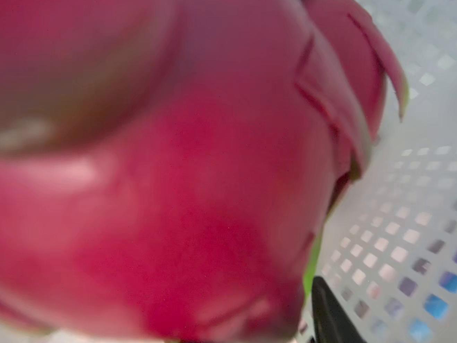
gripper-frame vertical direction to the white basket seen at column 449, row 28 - up
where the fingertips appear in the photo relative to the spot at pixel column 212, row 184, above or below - below
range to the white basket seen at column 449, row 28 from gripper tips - 150 millimeters
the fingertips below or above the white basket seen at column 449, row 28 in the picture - below
